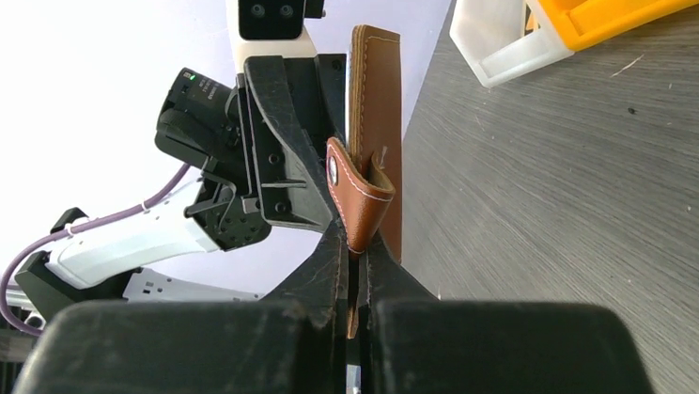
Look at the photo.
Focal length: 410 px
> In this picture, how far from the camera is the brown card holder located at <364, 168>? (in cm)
11.6
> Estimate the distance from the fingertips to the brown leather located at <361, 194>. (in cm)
4.6
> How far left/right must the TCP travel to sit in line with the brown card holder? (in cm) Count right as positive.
0.3
